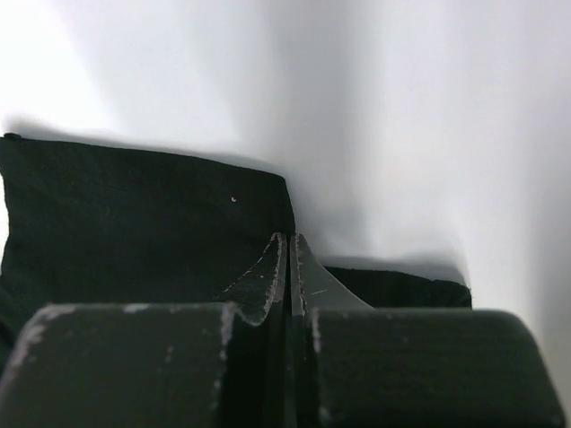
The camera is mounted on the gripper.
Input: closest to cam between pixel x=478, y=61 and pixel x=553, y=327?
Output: Going with pixel x=478, y=61.
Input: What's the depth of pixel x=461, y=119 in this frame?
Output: Close to 13.8 cm.
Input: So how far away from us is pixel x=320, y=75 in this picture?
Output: It's about 14.4 cm away.
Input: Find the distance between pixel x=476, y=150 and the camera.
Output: 14.2 cm or so.
